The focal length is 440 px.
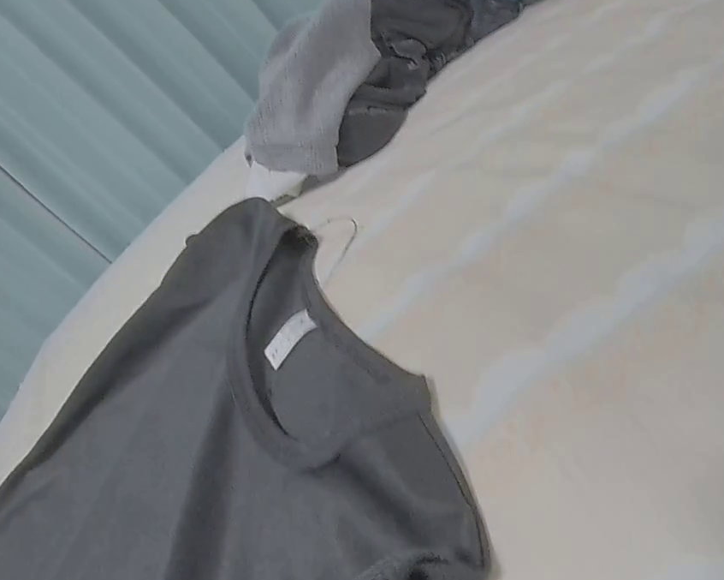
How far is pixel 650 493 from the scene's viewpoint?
0.270 ft

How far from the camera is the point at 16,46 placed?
118.4 cm

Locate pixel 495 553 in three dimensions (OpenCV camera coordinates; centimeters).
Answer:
(3.4, 6.3, 9.4)

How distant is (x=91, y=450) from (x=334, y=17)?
411 mm

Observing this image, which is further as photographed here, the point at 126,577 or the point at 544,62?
the point at 544,62

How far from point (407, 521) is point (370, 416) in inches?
1.52

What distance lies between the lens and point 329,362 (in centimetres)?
19.0

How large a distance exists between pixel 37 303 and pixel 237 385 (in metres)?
1.828

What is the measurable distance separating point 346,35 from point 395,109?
8.1 centimetres

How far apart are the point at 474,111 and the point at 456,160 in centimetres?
6.5

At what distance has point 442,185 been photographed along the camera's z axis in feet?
0.810

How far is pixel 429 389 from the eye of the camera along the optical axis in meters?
0.147

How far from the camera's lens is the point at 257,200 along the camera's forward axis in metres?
0.348

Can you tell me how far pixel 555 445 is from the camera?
0.106 m

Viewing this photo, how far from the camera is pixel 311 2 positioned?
4.548 feet

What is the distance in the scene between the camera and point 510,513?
0.327ft

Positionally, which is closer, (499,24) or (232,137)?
(499,24)

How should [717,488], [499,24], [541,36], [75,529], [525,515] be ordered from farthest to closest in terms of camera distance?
[499,24], [541,36], [75,529], [525,515], [717,488]

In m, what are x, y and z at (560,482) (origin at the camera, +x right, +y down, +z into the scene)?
(0.050, 0.046, 0.098)

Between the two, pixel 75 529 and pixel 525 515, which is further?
pixel 75 529

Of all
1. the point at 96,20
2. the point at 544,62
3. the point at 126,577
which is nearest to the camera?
the point at 126,577

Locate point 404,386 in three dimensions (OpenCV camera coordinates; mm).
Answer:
(15, 33, 149)

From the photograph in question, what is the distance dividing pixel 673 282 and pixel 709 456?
0.057 m
